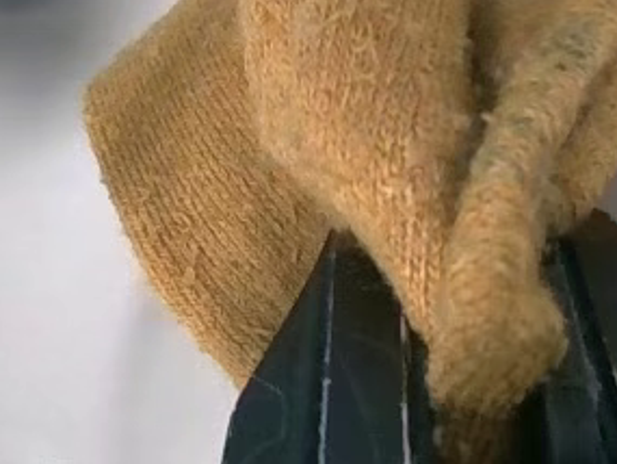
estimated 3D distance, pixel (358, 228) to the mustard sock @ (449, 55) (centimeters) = 1.6
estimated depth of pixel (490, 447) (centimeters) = 6.5
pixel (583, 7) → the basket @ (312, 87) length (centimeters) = not in frame
